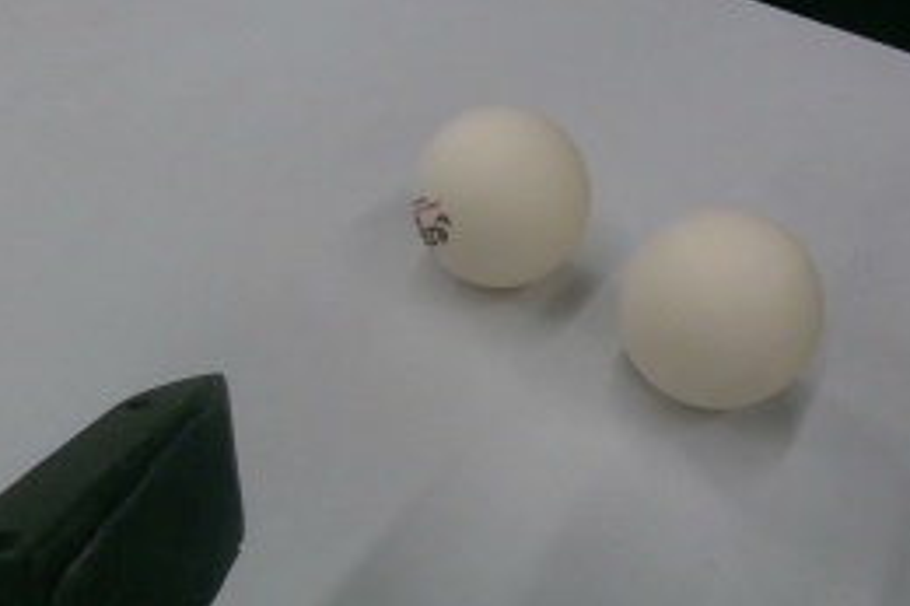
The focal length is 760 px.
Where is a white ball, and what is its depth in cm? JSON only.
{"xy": [502, 204], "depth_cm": 15.6}
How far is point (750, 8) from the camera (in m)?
0.315
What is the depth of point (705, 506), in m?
0.145
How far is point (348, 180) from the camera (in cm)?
20.5
